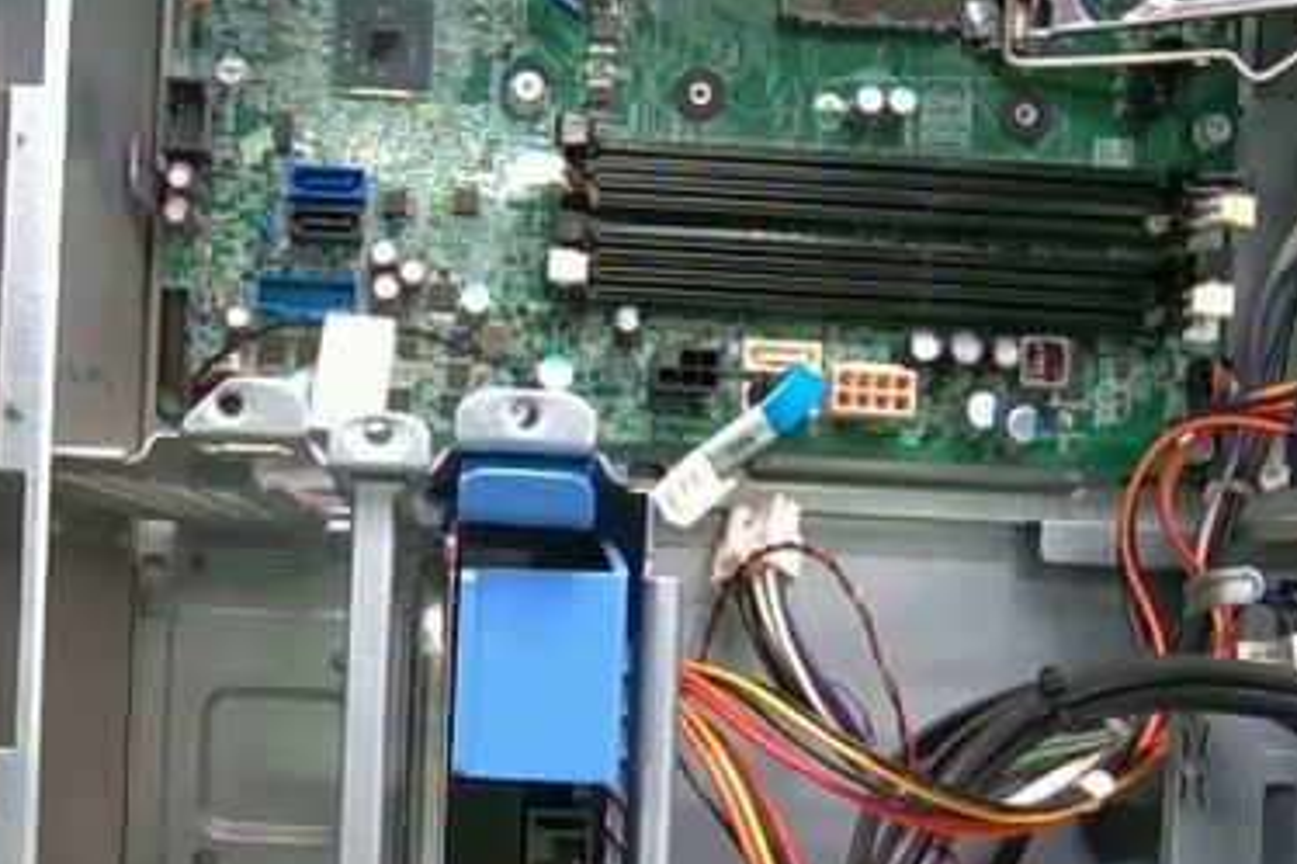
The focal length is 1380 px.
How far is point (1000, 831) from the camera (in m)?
0.262
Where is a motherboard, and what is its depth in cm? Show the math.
Location: (601, 81)
Edges: (163, 100), (1234, 123)
Size in the image = √((1234 - 163)² + (123 - 100)²) = 1071 px
Real size ≈ 24.5 cm
Distance = focal length · real size / size in the image = 1380 · 24.5 / 1071 = 31.6 cm
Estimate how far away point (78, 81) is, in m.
0.246
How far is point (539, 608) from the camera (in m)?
0.173
